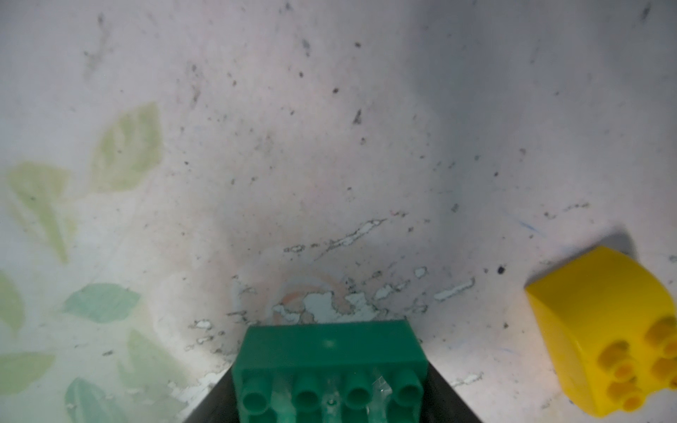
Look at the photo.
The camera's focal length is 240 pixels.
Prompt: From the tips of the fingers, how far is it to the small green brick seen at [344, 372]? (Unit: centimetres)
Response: 2.2 cm

